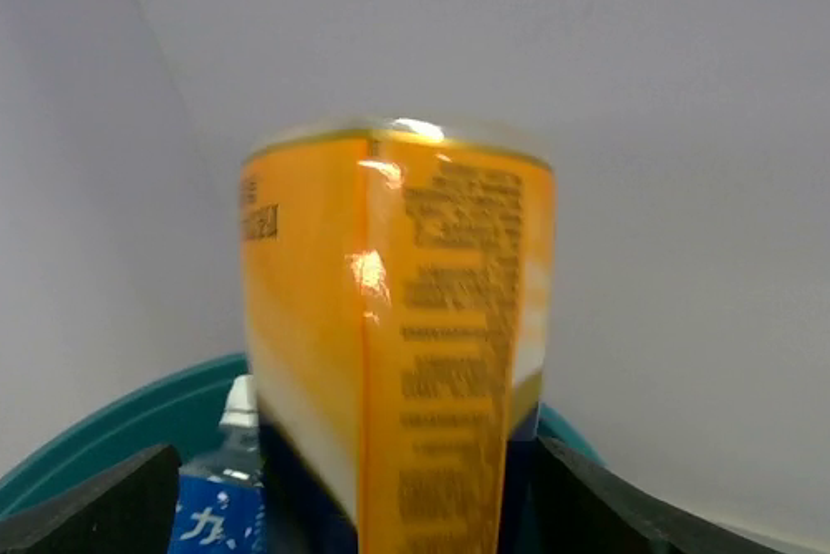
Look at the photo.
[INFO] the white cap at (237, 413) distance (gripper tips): 11.9 cm
